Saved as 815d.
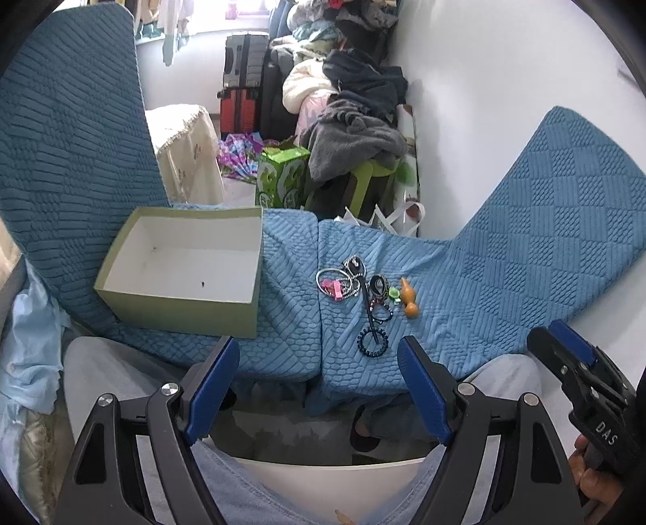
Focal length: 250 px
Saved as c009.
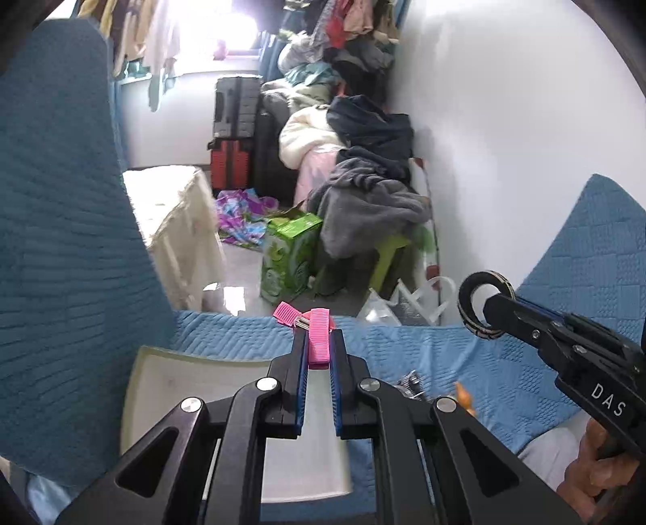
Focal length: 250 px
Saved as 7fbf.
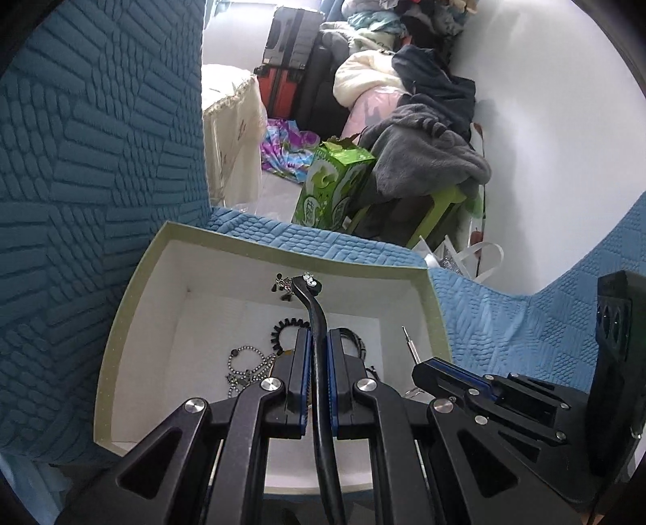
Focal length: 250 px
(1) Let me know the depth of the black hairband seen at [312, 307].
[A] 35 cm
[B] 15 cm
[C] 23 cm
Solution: B
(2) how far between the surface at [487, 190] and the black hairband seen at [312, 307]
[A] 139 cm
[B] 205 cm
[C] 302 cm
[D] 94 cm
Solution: D
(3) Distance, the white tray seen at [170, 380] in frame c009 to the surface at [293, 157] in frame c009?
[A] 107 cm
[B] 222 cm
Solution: A
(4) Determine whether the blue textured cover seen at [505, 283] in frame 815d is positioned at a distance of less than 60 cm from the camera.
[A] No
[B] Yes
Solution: B
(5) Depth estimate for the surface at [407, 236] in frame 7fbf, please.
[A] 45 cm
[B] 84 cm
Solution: B
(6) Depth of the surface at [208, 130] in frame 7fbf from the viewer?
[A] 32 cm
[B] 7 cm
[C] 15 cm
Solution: A
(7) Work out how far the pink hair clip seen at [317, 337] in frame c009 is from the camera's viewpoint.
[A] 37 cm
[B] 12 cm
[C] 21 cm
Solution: B
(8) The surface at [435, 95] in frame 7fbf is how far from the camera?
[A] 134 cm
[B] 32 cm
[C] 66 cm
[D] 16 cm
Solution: C
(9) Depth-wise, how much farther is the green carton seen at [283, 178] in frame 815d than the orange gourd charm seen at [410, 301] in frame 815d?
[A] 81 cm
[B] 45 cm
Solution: B
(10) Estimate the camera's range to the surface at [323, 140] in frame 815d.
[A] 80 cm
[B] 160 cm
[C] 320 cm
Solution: A
